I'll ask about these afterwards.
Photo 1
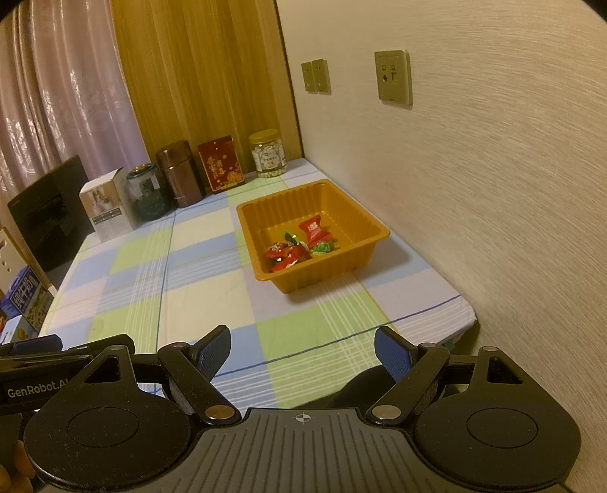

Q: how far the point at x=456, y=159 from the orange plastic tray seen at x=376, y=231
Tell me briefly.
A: About 17.5 centimetres apart.
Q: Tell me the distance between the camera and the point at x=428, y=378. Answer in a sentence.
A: The depth is 7.0 centimetres.
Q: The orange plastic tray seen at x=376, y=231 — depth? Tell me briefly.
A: Roughly 43.9 centimetres from the viewpoint.
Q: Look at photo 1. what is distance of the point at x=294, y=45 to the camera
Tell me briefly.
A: Close to 64.0 centimetres.
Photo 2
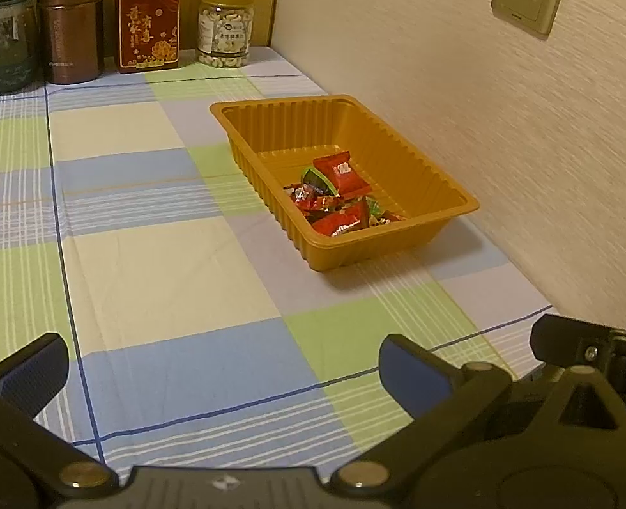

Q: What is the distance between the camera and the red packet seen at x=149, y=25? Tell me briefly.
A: Close to 68.7 centimetres.
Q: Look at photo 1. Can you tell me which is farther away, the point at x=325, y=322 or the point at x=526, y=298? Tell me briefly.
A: The point at x=325, y=322, by depth.
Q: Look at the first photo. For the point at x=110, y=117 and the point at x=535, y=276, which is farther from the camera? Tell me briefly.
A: the point at x=110, y=117
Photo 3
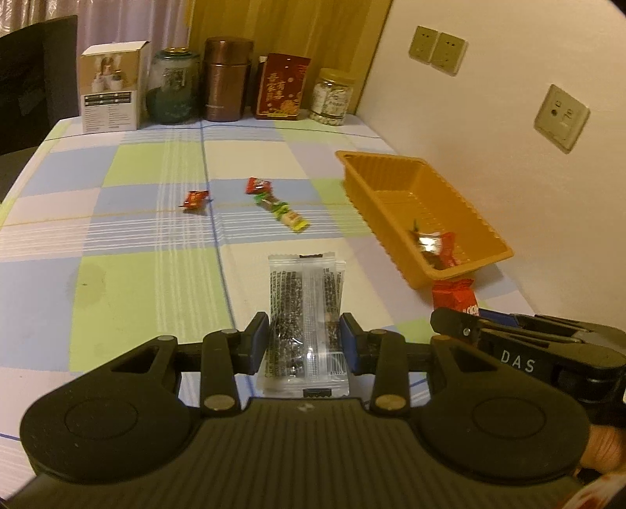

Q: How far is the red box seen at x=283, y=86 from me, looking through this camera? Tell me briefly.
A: Depth: 60.1 centimetres.
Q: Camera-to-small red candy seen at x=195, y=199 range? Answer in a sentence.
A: Its depth is about 37.7 centimetres.
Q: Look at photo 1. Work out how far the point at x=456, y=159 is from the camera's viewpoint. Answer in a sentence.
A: I'd say 30.5 centimetres.
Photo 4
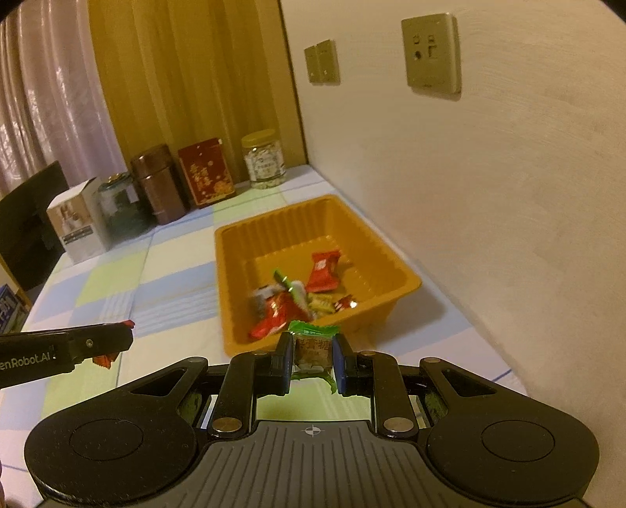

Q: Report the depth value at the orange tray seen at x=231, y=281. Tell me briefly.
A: Estimated at 37.1 centimetres.
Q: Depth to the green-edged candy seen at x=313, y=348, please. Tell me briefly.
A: About 13.0 centimetres from the camera.
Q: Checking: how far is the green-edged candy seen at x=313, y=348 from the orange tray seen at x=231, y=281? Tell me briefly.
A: Straight line: 26.3 centimetres.
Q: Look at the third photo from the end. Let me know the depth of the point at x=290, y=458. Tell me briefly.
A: 31.5 centimetres from the camera.
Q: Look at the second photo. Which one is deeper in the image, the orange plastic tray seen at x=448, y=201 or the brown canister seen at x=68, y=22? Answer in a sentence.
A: That would be the brown canister.
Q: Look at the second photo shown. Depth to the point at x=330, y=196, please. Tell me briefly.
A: Around 50.7 centimetres.
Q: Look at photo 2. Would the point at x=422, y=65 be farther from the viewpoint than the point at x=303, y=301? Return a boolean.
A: true
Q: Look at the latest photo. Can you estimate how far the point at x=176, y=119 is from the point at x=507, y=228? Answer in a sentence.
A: The distance is about 76.1 centimetres.
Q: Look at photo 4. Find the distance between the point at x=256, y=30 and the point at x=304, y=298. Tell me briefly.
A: Around 69.5 centimetres.
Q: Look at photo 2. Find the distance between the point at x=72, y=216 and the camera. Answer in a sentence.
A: Its depth is about 44.7 centimetres.
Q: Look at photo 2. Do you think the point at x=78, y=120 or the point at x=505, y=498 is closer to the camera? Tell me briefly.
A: The point at x=505, y=498, it seems.
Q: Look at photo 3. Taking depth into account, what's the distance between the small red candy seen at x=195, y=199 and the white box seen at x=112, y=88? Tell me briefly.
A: Best guess: 34.4 centimetres.
